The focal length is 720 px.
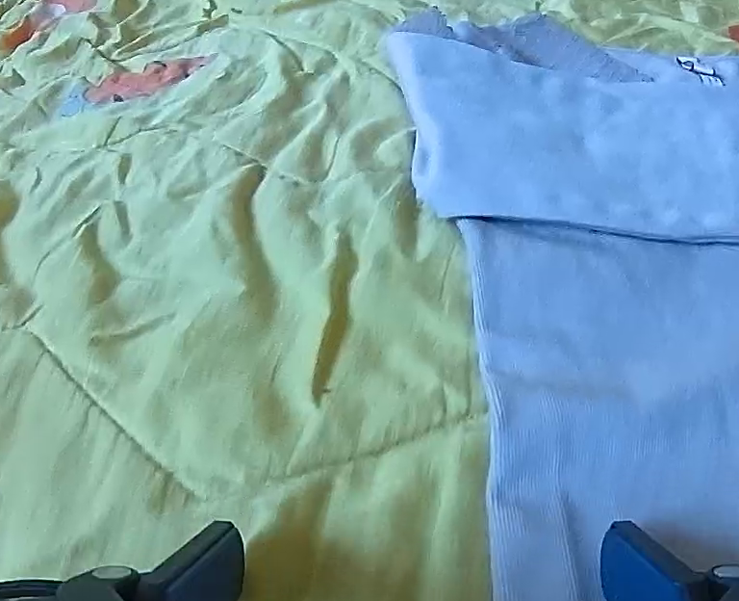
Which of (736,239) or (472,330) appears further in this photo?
(736,239)

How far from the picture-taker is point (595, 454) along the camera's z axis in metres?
0.172

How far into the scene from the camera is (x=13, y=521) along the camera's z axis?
0.167m

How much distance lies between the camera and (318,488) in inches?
6.82

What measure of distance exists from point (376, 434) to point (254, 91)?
9.14 inches

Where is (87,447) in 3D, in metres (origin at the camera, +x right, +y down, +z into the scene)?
(-0.079, 0.039, 0.186)

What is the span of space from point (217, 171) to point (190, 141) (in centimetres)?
3.7

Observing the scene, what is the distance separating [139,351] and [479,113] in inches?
6.45

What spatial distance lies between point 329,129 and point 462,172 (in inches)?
3.49

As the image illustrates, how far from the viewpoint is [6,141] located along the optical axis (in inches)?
13.43

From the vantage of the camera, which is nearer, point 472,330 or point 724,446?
point 724,446

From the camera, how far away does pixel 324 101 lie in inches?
13.57

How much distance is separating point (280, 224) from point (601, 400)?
13.3 cm

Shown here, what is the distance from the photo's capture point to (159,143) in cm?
32.0

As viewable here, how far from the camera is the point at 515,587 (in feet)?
0.483

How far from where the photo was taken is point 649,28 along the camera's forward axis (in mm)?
430

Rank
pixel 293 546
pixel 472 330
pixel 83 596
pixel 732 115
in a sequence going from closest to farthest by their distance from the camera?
pixel 83 596 → pixel 293 546 → pixel 472 330 → pixel 732 115

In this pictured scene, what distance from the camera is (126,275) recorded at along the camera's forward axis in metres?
0.243

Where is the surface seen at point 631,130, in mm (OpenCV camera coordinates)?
(114, -77, 298)

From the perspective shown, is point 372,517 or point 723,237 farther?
point 723,237

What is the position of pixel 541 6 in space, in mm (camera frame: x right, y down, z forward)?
(116, -208, 467)

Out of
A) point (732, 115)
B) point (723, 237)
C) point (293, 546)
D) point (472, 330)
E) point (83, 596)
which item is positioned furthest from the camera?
point (732, 115)

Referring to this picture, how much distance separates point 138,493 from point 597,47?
34.2 cm
